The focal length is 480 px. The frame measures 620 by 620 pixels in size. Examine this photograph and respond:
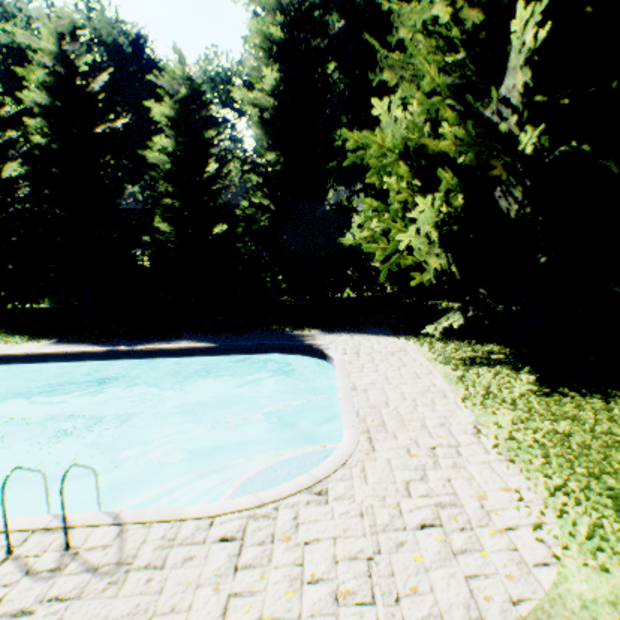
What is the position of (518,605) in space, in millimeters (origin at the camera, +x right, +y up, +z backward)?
(2106, -2955, -4701)

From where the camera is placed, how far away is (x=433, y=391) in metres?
11.0

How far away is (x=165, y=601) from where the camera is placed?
17.1 feet

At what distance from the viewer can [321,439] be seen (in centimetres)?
1336

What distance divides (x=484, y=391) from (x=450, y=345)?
4.50 m

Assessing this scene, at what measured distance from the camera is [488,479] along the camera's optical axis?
7040 millimetres

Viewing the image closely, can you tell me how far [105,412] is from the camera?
16990mm

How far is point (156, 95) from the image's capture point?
44.7 m

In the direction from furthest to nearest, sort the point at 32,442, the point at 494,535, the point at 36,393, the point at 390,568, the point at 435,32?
the point at 36,393, the point at 32,442, the point at 435,32, the point at 494,535, the point at 390,568

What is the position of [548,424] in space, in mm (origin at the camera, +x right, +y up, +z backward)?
(4553, -2170, -8762)

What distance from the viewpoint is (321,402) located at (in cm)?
1581

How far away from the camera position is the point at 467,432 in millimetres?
8715

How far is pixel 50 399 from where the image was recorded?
1695 centimetres

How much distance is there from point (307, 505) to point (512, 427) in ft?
14.4

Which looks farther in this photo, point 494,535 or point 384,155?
point 384,155

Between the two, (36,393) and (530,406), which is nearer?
(530,406)

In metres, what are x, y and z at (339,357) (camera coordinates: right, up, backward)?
(0.93, -1.39, -14.20)

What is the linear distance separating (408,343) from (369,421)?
6578 millimetres

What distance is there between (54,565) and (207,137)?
21.8 meters

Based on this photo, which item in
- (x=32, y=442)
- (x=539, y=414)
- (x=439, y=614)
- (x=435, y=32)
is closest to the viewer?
(x=439, y=614)

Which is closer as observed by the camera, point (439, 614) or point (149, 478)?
point (439, 614)

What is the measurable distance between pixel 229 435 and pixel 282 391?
2.81 m

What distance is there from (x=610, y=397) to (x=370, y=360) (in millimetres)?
6187
